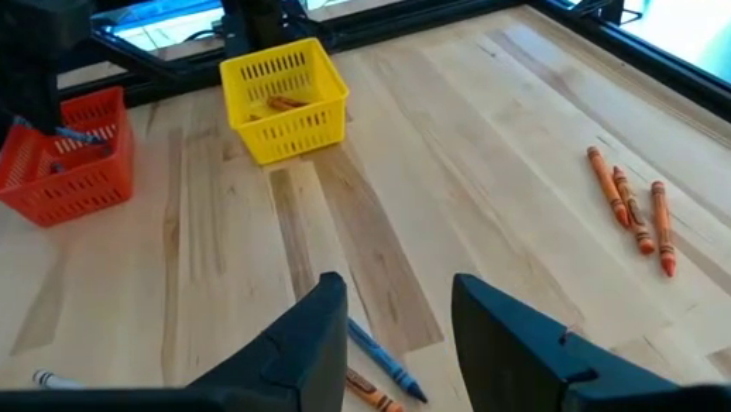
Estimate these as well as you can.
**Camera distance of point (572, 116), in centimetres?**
That's 45.0 centimetres.

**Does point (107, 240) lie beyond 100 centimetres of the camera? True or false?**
False.

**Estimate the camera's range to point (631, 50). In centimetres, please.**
About 50.1 centimetres from the camera.

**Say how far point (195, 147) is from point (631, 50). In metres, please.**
Looks like 0.490 metres.

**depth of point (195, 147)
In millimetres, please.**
Close to 504 millimetres.

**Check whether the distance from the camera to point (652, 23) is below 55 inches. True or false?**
False.

